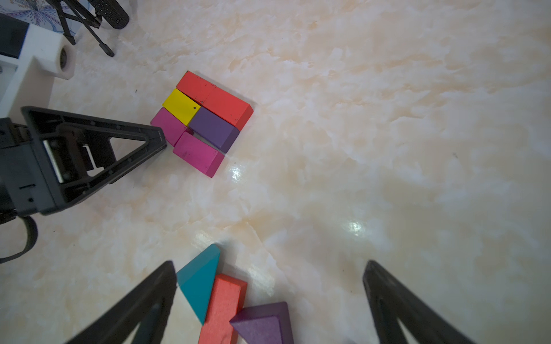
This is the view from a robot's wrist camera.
the red brick @ (221, 307) distance from fingertips - 10.5 cm
claw tip to the purple wedge @ (262, 324) distance - 7.5 cm
